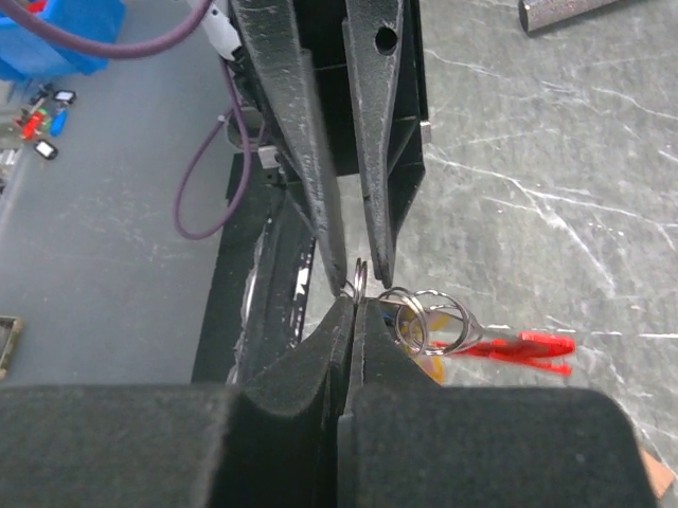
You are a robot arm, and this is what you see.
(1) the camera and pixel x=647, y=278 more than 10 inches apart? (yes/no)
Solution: yes
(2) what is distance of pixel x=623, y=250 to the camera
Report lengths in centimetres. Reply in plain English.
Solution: The camera sees pixel x=623, y=250 at a depth of 43.1 centimetres.
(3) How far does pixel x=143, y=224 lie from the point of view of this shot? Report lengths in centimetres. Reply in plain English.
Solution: The camera sees pixel x=143, y=224 at a depth of 61.4 centimetres.
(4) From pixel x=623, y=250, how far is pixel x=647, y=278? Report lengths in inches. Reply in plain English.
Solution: The direct distance between pixel x=623, y=250 and pixel x=647, y=278 works out to 1.4 inches.
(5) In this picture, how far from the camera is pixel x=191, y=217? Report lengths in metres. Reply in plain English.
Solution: Looking through the camera, pixel x=191, y=217 is about 0.594 metres away.
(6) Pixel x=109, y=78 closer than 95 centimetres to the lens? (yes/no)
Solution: yes
